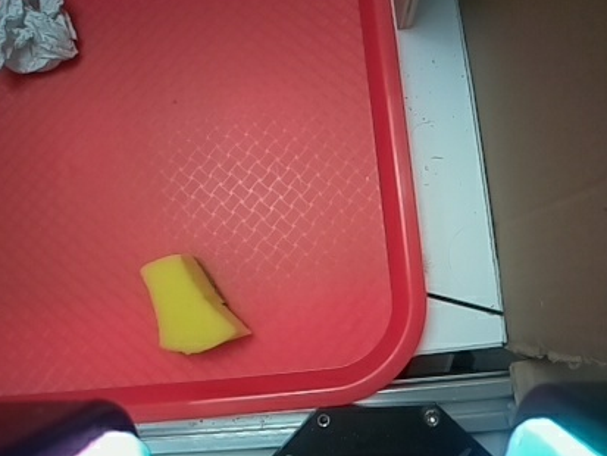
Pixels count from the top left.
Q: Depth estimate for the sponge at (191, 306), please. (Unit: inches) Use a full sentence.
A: The range from the camera to the sponge at (191, 306) is 10.2 in.
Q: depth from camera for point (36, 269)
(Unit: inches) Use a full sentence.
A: Measured from the camera, point (36, 269) is 11.6 in away.
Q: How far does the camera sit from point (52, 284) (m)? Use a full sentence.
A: Seen from the camera, point (52, 284) lies at a depth of 0.293 m.
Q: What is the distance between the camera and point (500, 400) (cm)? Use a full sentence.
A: The camera sees point (500, 400) at a depth of 27.1 cm.
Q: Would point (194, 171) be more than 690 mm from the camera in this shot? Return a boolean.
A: false
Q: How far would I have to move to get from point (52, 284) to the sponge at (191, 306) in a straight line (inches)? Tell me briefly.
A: Straight-line distance, point (52, 284) to the sponge at (191, 306): 4.0 in.
